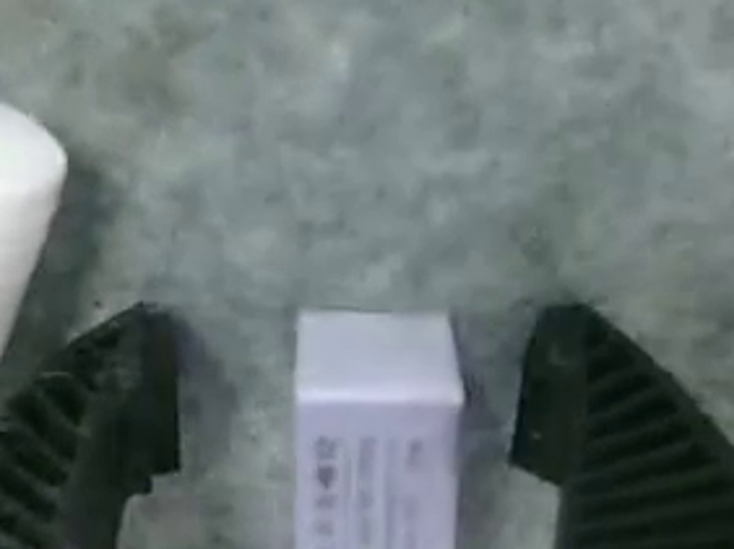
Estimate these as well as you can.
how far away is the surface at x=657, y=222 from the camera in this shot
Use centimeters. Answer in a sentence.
The estimated depth of the surface at x=657, y=222 from the camera is 11.4 centimeters.
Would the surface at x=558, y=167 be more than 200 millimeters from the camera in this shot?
No.
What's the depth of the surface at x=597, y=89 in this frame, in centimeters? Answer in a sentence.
The camera is separated from the surface at x=597, y=89 by 10.8 centimeters.
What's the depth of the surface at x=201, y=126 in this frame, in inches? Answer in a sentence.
The camera sees the surface at x=201, y=126 at a depth of 4.3 inches.
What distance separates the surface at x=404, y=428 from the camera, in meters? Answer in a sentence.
The estimated depth of the surface at x=404, y=428 from the camera is 0.110 meters.
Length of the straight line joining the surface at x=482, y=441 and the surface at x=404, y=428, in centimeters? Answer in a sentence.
Taking depth into account, the surface at x=482, y=441 and the surface at x=404, y=428 are 1.8 centimeters apart.
